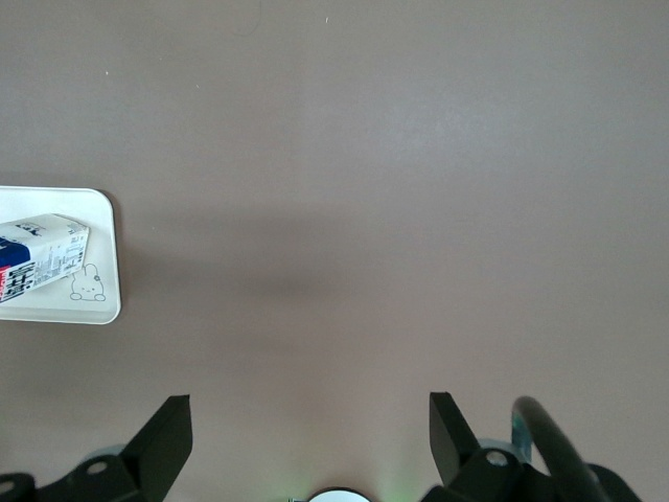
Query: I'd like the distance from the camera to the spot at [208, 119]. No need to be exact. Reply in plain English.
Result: 586mm from the camera.
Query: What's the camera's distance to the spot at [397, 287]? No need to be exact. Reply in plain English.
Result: Its depth is about 623mm.
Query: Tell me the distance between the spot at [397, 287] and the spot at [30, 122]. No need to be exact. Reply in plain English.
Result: Around 605mm.
